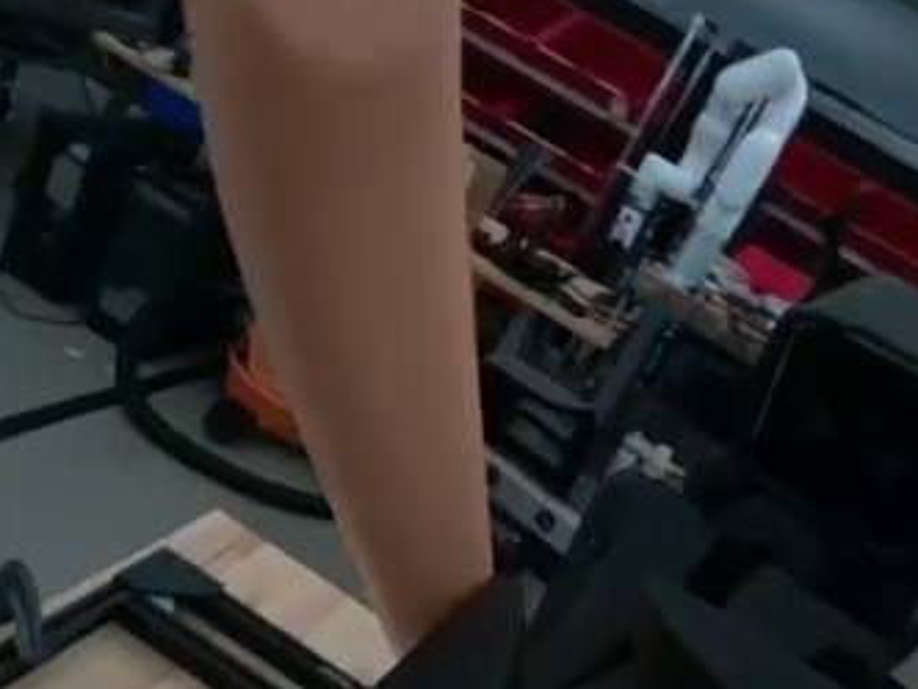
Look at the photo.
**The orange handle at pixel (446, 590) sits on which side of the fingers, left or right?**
With the gripper as reference, the orange handle at pixel (446, 590) sits to the left.

